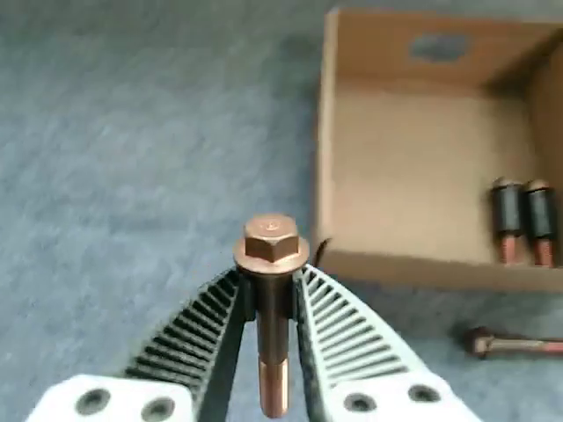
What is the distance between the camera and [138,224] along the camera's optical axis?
28.6 centimetres

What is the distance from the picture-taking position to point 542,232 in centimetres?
26.5

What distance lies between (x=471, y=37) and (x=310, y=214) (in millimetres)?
176

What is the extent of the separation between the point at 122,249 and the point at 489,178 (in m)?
0.271

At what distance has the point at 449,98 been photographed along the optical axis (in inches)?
12.79

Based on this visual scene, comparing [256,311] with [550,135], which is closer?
[256,311]

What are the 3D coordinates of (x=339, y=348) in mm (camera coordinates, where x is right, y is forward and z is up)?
(14, 86, -31)

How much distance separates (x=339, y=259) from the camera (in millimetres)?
232

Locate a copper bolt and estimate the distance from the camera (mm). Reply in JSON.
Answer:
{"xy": [271, 308], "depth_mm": 115}

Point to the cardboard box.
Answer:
(328, 177)

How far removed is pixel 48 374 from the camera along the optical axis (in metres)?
0.244

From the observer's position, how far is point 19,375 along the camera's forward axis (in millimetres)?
243

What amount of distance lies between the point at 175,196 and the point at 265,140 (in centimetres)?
8.3

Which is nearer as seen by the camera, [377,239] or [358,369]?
[358,369]

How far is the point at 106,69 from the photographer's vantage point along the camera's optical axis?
1.103 feet

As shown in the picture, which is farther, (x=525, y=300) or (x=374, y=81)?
(x=374, y=81)

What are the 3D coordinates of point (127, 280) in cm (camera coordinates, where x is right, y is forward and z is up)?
(-9.8, 26.9, -5.0)

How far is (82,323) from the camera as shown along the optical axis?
0.257 metres

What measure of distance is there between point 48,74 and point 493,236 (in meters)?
0.370
